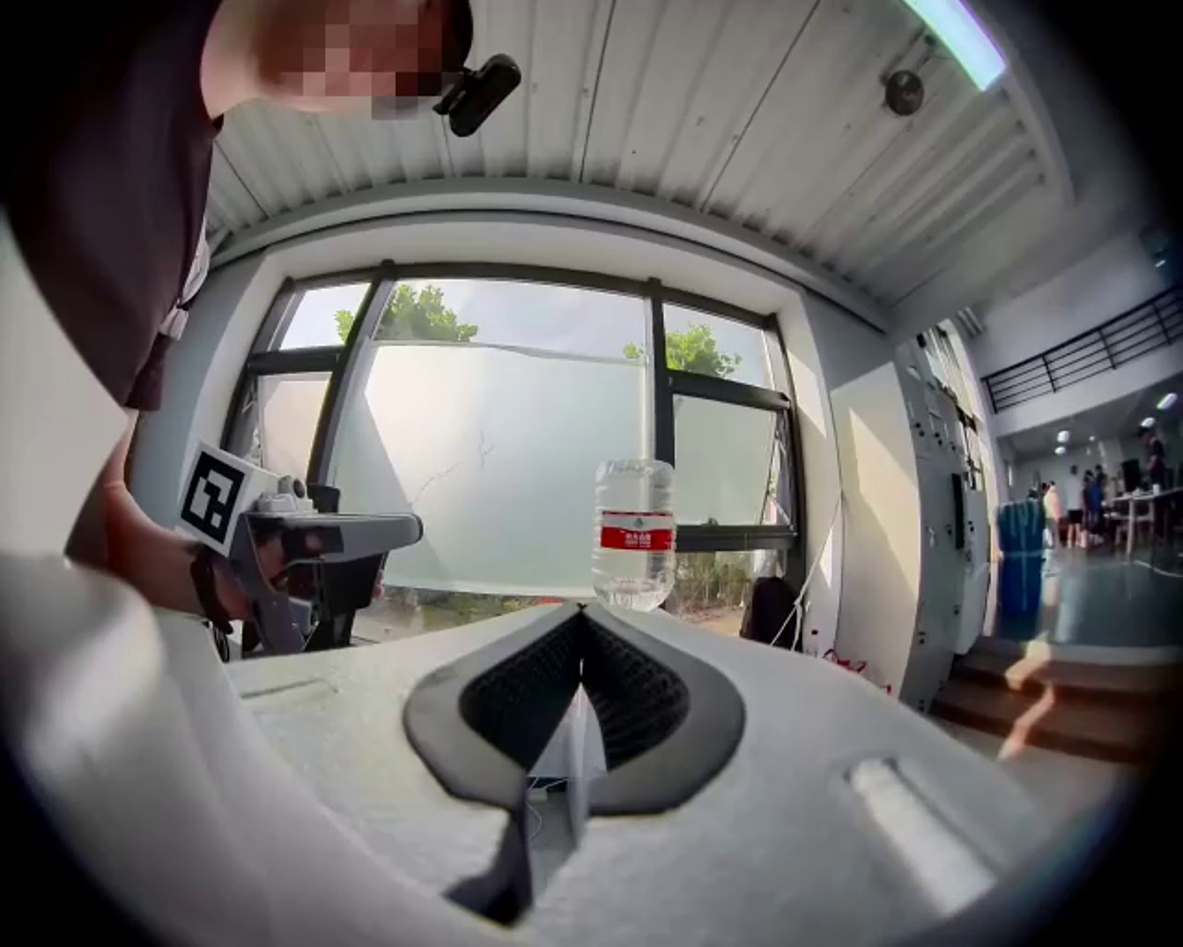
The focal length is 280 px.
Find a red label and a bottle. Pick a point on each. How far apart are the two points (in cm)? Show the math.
Red label: pixel (642, 541), depth ≈ 70.6 cm
Bottle: pixel (634, 491), depth ≈ 73.1 cm
Gap in the image plane ≈ 13.0 cm
Depth gap = 73.1 - 70.6 = 2.5 cm
Distance = sqrt(gap in the image plane^2 + depth gap^2) = sqrt(13.0^2 + 2.5^2) = 13.2 cm
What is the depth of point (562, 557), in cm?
124.8
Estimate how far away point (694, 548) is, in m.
1.28
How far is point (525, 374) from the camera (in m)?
1.37
